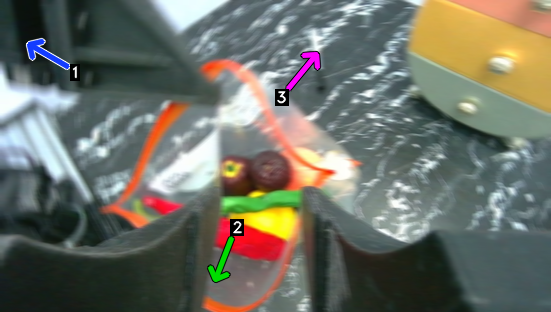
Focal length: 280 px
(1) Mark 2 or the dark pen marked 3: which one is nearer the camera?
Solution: mark 2
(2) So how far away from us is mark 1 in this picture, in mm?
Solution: ~135 millimetres
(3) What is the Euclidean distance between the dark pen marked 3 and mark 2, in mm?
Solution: ~425 millimetres
